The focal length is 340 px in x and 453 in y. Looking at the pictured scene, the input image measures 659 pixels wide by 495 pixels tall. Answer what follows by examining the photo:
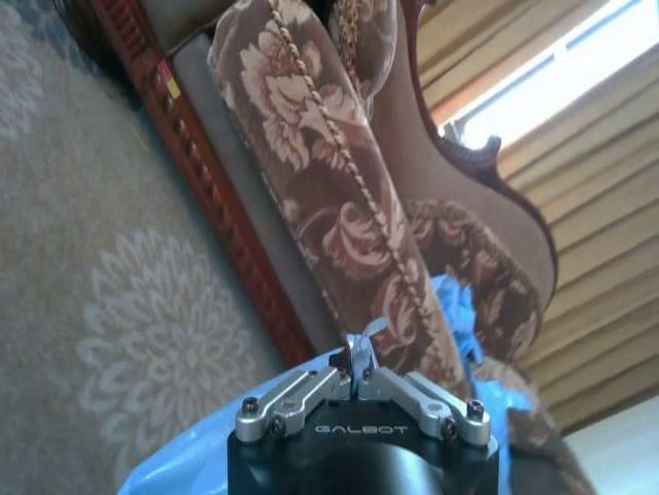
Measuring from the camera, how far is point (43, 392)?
431mm

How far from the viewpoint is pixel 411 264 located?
733 mm

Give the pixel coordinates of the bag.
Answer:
(175, 470)

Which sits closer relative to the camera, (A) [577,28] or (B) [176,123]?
(B) [176,123]

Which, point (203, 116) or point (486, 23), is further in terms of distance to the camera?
point (486, 23)

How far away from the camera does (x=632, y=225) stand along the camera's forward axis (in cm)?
232.2

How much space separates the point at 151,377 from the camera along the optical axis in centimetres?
58.4

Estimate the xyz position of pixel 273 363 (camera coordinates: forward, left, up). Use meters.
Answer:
(0.951, 0.173, -0.239)

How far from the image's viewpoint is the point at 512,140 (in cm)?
217.1

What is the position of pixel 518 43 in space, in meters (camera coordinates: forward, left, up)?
(2.034, -1.121, 0.945)

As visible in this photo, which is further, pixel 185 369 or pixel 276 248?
pixel 276 248

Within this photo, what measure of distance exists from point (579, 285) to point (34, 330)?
304.0cm

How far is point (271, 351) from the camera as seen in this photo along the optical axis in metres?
0.969

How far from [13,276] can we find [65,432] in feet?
0.556

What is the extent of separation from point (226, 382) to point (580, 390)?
3212 millimetres

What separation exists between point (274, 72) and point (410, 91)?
1.046 metres

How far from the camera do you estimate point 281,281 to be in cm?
80.3

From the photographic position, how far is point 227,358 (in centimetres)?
78.5
